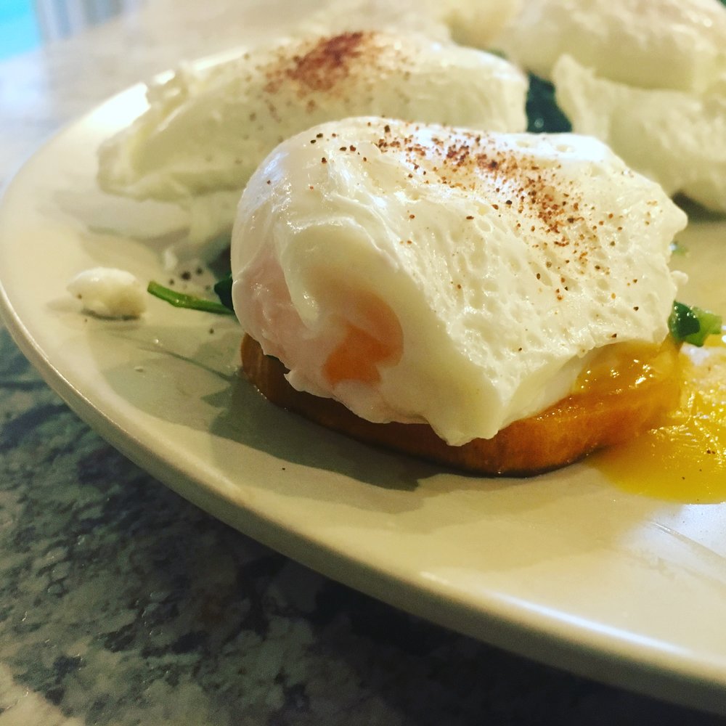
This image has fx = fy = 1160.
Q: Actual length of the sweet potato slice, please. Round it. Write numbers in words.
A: Six centimetres.
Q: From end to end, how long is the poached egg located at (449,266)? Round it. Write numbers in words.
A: Seven centimetres.
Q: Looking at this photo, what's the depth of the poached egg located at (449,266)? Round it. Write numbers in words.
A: Seventeen centimetres.
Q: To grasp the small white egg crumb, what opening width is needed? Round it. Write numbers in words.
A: One centimetre.
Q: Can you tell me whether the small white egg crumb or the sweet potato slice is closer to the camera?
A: The sweet potato slice.
